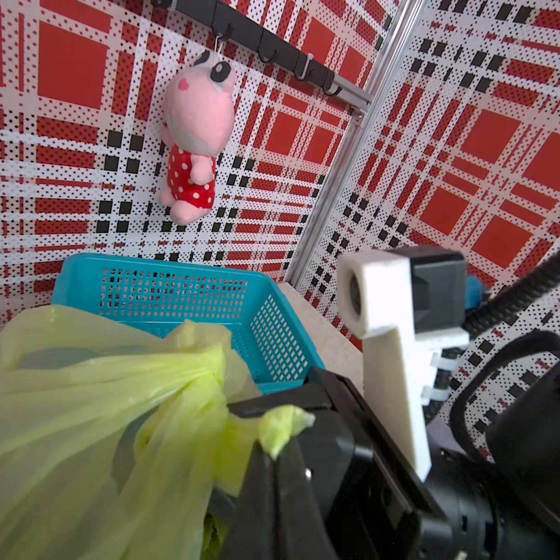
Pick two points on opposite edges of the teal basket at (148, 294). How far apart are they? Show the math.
Actual size ~ 39.5 cm
Opposite edges: (76, 254), (318, 356)
Apparent size = sqrt((318 - 76)**2 + (356 - 254)**2) = 263 px
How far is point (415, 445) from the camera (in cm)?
13.0
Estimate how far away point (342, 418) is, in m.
0.142
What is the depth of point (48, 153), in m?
0.400
